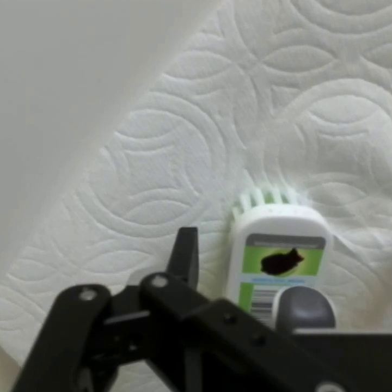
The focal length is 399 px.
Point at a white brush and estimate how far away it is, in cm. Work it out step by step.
Location: (280, 261)
Opposite edges: (231, 251), (322, 259)
Size in pixels = √((322 − 231)² + (259 − 251)²) = 91 px
True size ≈ 3.4 cm
Depth = focal length × true size / size in pixels = 399 × 3.4 / 91 = 14.9 cm
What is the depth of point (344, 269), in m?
0.166
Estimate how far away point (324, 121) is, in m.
0.150
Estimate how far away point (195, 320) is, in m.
0.090
